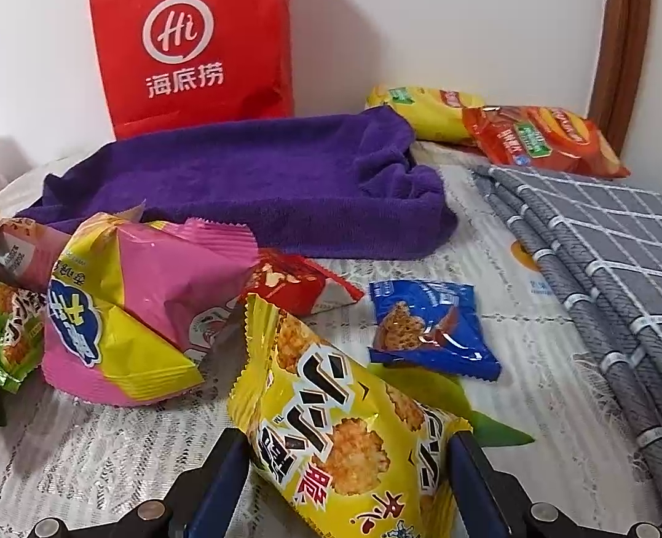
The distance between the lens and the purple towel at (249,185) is 30.6 cm.
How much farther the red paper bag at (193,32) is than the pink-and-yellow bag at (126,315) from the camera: 22.4 cm.
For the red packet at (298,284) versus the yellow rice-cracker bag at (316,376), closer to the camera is the yellow rice-cracker bag.
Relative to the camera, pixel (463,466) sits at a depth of 8.4 cm.
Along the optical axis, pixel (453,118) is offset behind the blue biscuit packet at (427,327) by 25.5 cm.
